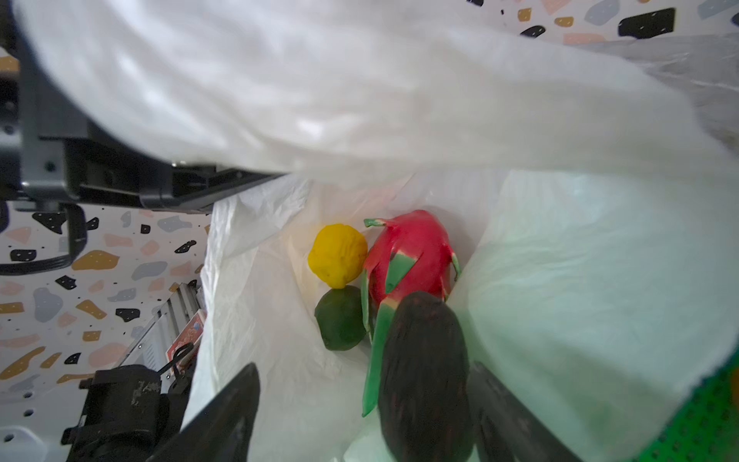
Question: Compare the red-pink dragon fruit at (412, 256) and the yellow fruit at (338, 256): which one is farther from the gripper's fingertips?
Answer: The yellow fruit

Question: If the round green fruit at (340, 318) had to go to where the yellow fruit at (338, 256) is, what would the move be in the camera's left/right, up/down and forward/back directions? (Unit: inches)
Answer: Left 0.1in; up 2.4in; forward 0.4in

